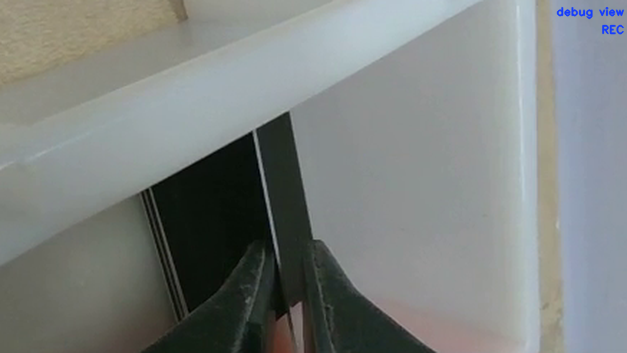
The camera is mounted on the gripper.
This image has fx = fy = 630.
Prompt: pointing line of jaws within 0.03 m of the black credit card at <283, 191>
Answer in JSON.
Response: {"answer": true}

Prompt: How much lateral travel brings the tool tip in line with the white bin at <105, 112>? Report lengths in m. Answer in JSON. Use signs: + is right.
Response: {"right_m": -0.021}

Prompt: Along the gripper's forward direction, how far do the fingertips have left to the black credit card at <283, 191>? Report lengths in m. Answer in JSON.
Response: {"answer_m": 0.007}

